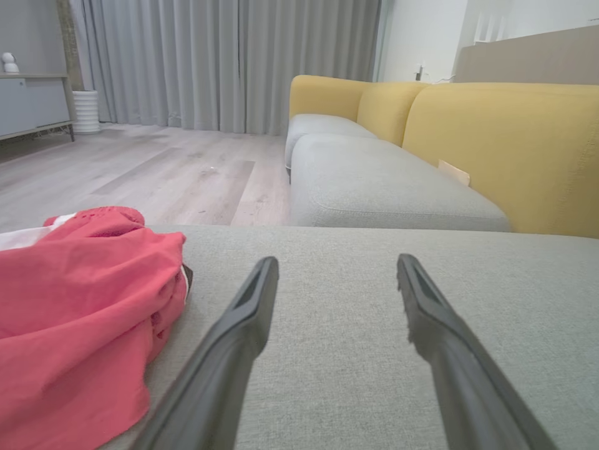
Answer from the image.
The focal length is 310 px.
The distance separating the garment located at column 48, row 319 and the surface at column 472, row 45 is roughly 203.8cm.
The straight-line distance between the surface at column 589, row 365 and the surface at column 382, row 44 is 367.8cm.
In this image, the depth of the garment located at column 48, row 319 is roughly 20.9cm.
From the lens, the surface at column 353, row 164 is about 100.2cm away.
In camera coordinates, the surface at column 79, row 195 has a depth of 160.7cm.
Weighing the surface at column 382, row 44 against the surface at column 319, row 358 for camera distance, the nearer is the surface at column 319, row 358.
The distance between the lens and the surface at column 511, row 264 is 40.1cm.
The distance from the camera to the surface at column 589, row 365 is 24.2cm.
